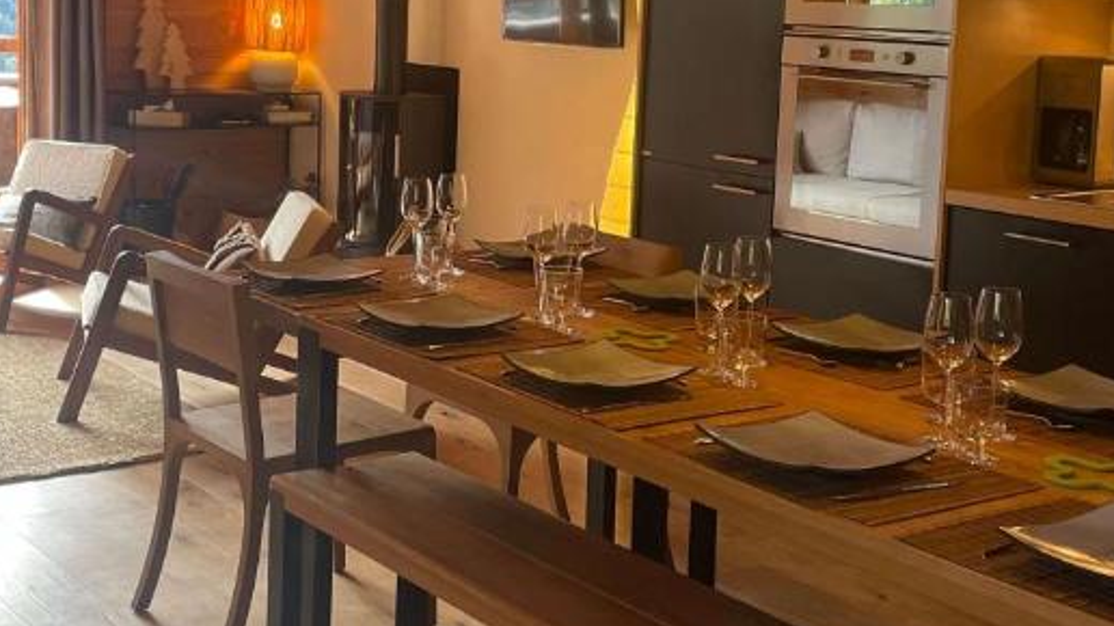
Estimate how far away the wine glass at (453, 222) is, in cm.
358.0
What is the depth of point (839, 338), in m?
3.01
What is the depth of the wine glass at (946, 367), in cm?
247.7
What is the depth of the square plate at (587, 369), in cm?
273.8
